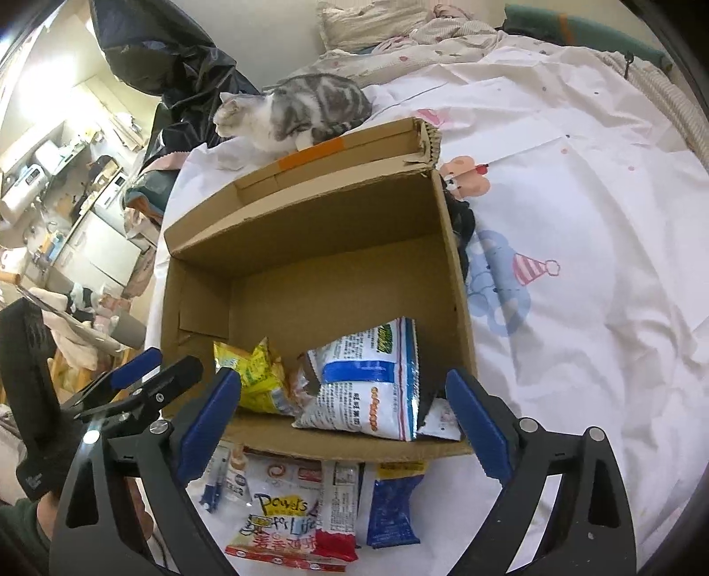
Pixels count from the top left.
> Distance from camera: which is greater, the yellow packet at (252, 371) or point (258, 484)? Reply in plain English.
I think the yellow packet at (252, 371).
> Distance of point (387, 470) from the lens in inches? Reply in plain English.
The camera is 6.9 in from point (387, 470).
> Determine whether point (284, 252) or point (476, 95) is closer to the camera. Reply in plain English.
Point (284, 252), it seems.
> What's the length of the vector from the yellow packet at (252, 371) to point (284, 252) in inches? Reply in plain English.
~5.0 in
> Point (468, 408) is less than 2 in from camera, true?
no
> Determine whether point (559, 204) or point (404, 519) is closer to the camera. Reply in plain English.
It looks like point (404, 519) is nearer.
